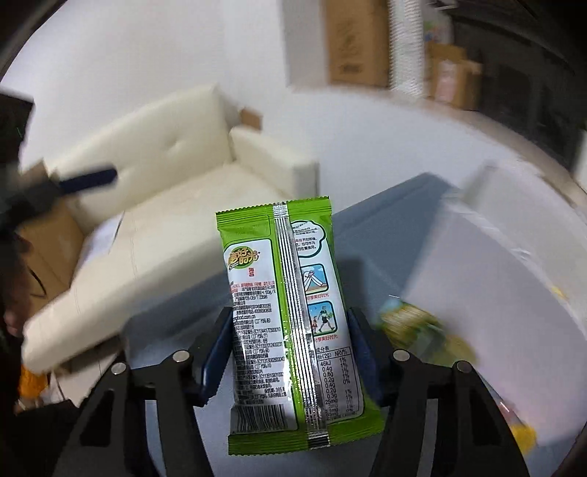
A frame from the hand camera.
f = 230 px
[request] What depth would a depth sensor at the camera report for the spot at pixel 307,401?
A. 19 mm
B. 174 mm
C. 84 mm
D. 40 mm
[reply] C. 84 mm
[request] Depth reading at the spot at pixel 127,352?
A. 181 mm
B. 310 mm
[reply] A. 181 mm
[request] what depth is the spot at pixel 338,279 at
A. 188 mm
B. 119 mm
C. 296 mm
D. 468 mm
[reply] B. 119 mm
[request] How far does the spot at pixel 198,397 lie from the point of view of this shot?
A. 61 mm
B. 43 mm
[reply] A. 61 mm
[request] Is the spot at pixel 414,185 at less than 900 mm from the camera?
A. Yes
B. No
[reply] A. Yes
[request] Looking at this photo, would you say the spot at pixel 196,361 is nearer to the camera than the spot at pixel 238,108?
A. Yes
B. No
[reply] A. Yes
